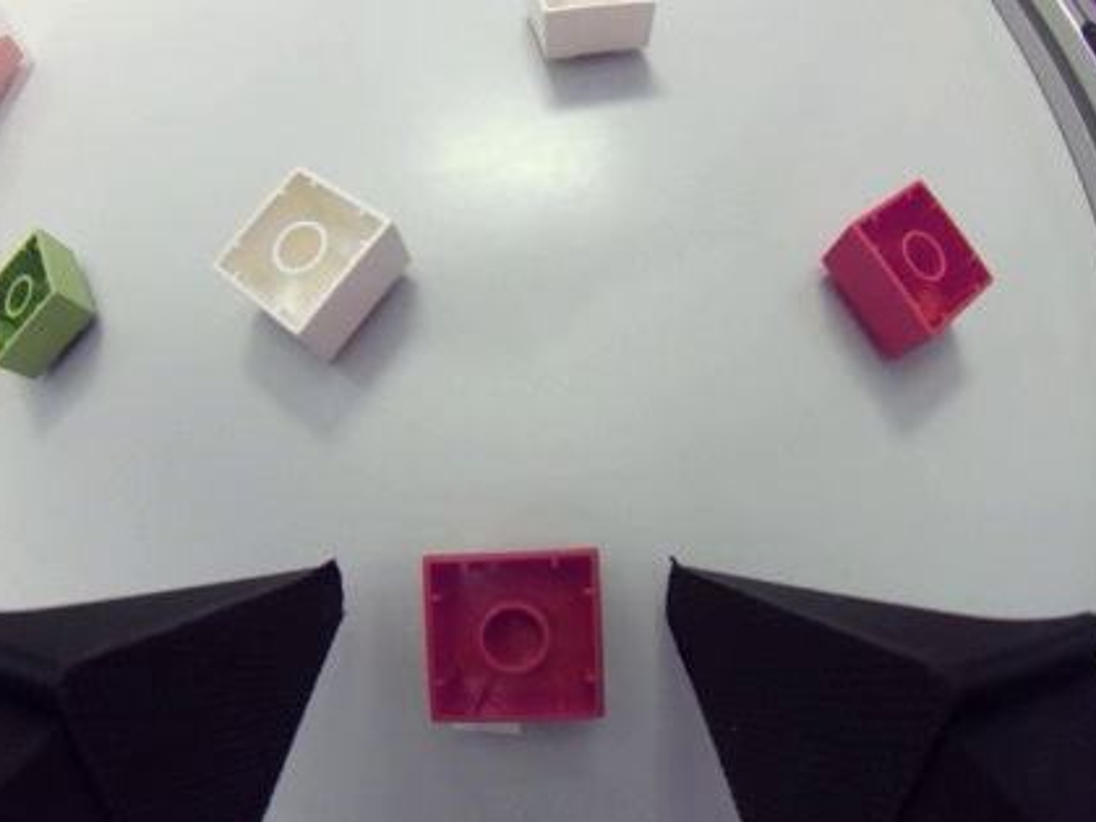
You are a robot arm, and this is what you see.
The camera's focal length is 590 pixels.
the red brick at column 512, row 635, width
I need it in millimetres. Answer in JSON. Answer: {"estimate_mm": 32}
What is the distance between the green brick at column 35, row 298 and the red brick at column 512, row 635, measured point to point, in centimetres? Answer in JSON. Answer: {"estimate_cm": 16.1}
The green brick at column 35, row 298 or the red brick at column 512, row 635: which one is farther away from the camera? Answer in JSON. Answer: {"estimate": "green brick"}
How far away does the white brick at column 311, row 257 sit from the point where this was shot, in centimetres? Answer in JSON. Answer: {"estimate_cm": 12.1}
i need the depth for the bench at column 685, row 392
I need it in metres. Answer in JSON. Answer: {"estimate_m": 0.129}
